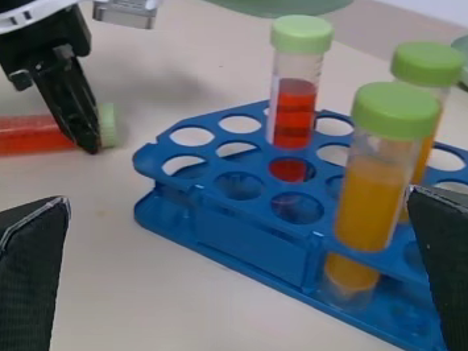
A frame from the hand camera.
### Sweeping across the image from its left edge, which of the red-filled test tube or the green cap at <398, 111> would the gripper draw level with first?
The red-filled test tube

### Looking from the camera, where would a wedge on the green cap at <398, 111> stop it from drifting sideways into the red-filled test tube, right or left?
Left

### If you pan a magnifier upward starting at the photo's bottom edge, which of the green cap at <398, 111> or the red-filled test tube does it pass over first?
The green cap

